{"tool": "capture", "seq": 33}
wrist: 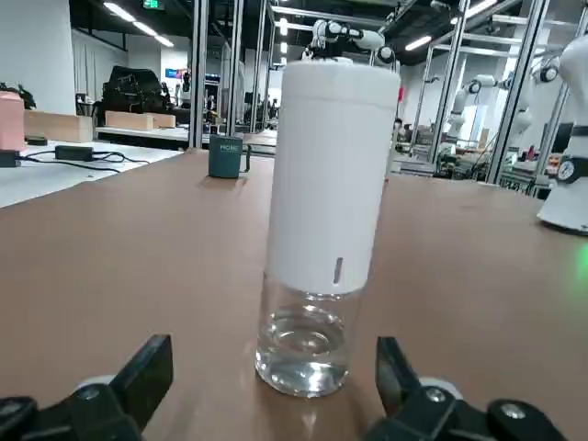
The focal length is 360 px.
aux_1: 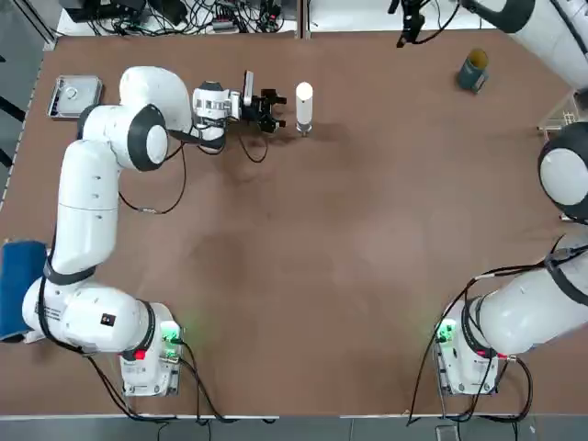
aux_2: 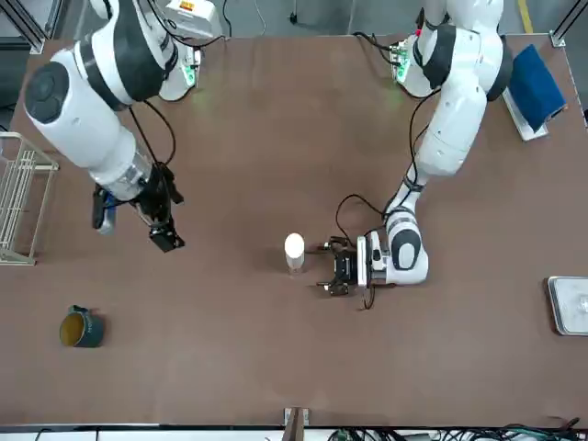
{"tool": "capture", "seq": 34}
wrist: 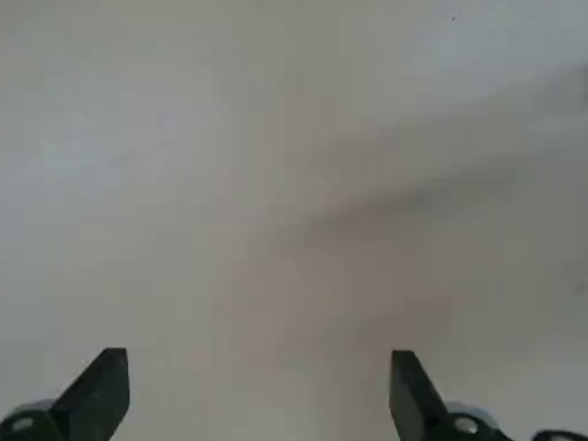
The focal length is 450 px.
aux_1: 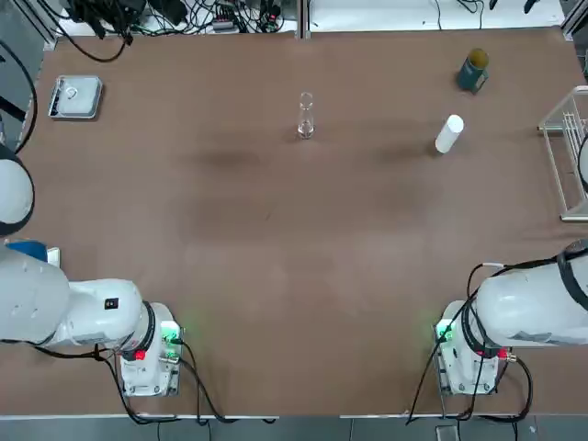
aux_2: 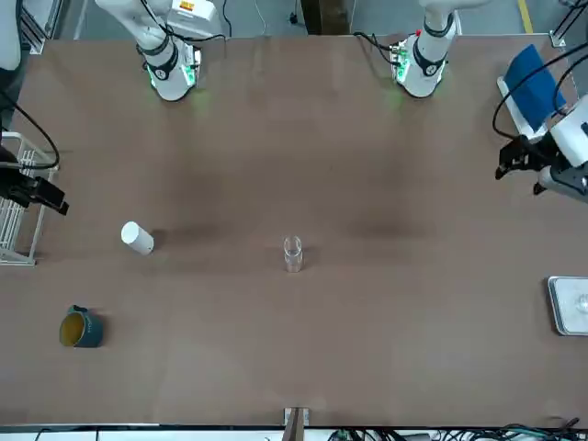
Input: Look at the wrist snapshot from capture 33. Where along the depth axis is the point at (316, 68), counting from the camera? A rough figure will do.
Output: ~0.16 metres.
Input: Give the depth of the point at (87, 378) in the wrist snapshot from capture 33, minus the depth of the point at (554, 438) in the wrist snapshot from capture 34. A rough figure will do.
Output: 0.11 metres.
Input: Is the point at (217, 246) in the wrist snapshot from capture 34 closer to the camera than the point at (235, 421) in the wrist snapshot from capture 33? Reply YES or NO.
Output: NO.
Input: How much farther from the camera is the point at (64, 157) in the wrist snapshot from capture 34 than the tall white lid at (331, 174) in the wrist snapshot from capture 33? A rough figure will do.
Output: 0.36 metres.
